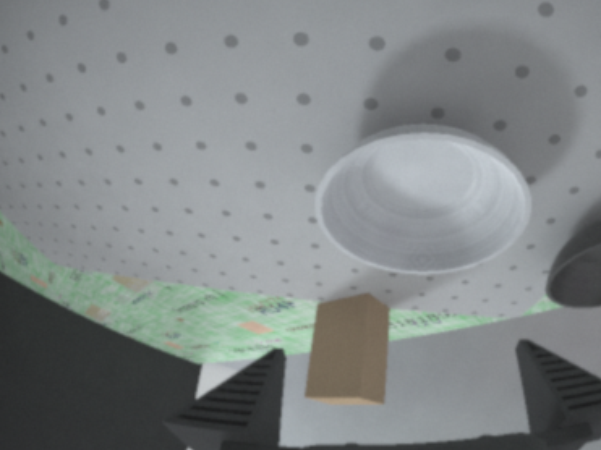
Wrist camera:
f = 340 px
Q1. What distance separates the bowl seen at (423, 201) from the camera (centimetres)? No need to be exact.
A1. 19 centimetres.

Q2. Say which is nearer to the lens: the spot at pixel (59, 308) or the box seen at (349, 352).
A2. The box seen at (349, 352).

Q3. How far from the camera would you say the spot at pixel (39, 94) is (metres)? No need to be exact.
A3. 0.17 metres.

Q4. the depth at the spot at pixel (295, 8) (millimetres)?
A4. 118 millimetres.

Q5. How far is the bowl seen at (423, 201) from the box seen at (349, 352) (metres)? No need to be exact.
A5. 0.15 metres.

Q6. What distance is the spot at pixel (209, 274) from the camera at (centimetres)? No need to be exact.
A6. 32 centimetres.

